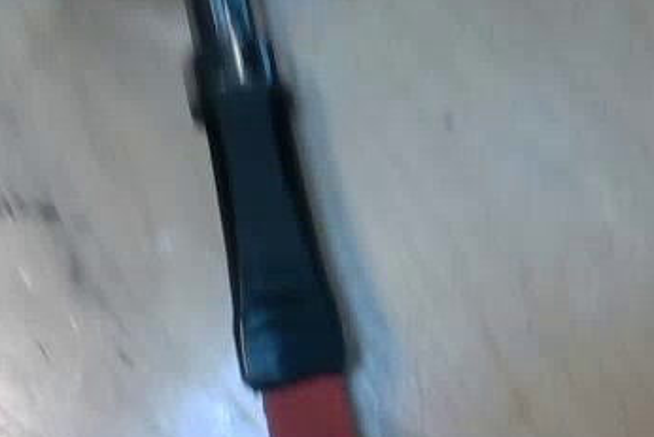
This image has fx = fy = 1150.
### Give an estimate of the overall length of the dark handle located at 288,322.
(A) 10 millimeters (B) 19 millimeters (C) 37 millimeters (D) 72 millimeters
(D) 72 millimeters

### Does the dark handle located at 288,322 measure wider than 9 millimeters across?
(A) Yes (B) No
(A) Yes

